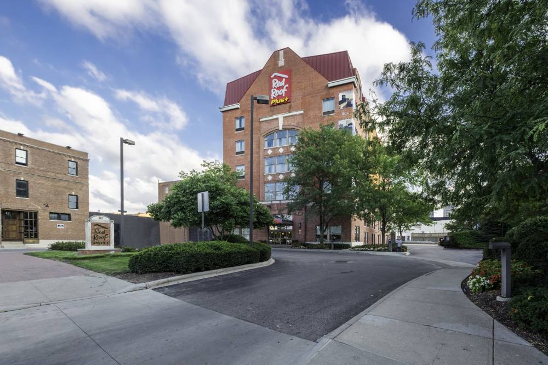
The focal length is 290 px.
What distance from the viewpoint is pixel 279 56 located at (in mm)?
39250

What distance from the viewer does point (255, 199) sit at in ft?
66.1

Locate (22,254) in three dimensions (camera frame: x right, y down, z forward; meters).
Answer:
(-16.45, 4.71, 18.75)

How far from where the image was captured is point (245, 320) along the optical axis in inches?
219

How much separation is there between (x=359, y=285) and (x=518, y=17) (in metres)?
7.40

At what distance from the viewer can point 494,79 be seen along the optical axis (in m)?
5.73

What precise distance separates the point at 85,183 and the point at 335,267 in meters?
36.2

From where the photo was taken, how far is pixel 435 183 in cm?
857

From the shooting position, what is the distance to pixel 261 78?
40281mm

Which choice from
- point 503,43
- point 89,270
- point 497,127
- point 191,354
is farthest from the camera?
point 89,270

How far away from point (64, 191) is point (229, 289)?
35.8 meters

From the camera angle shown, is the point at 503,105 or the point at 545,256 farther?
the point at 545,256

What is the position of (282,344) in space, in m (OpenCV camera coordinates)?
(0.13, 2.52, 4.47)

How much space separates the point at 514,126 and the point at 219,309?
660 centimetres

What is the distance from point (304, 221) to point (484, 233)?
21.6 meters

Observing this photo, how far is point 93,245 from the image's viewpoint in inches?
737

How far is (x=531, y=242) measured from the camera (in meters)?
9.70

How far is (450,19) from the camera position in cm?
661

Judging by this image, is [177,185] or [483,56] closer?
[483,56]

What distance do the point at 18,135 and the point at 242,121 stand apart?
25636mm

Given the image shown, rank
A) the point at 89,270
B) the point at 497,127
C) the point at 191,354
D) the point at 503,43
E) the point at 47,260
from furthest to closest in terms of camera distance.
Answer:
the point at 47,260 → the point at 89,270 → the point at 503,43 → the point at 497,127 → the point at 191,354

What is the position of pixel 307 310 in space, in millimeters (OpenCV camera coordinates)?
(725, 2752, 6172)

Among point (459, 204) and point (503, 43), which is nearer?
point (503, 43)
